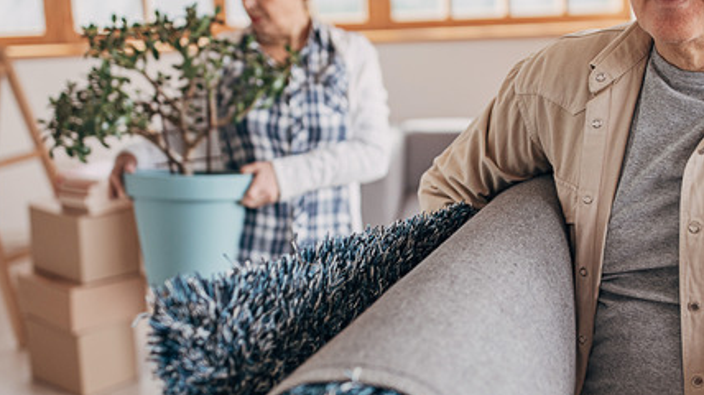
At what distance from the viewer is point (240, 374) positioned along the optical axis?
2.78 ft

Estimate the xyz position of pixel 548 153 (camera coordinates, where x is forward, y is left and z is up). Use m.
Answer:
(1.28, -0.23, 0.05)

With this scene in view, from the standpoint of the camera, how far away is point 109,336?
3788 mm

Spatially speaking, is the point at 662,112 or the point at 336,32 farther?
the point at 336,32

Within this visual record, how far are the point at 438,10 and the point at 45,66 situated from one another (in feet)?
6.65

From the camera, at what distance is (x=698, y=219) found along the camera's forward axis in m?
1.16

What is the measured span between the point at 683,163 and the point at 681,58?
120mm

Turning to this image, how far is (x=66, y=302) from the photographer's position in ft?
12.0

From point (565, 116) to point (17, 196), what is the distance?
4743mm

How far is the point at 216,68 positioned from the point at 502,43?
331cm

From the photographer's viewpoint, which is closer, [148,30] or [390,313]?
[390,313]

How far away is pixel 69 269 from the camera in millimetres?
3737

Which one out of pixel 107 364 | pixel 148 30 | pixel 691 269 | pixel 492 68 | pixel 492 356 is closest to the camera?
pixel 492 356

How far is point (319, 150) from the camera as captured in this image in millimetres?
2664

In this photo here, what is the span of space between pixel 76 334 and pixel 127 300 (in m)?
0.21

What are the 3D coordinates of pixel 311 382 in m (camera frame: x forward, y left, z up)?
(0.73, 0.03, -0.12)

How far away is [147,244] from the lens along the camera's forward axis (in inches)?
97.6

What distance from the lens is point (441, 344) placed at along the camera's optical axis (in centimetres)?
75

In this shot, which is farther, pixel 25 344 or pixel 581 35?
pixel 25 344

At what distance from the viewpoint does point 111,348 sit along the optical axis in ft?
12.5

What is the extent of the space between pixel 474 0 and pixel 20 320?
2.89 m

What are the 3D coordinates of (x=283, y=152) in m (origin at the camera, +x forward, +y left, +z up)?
(2.72, 0.17, 0.11)

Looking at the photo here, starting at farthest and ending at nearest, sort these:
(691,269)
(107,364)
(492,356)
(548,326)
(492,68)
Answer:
1. (492,68)
2. (107,364)
3. (691,269)
4. (548,326)
5. (492,356)
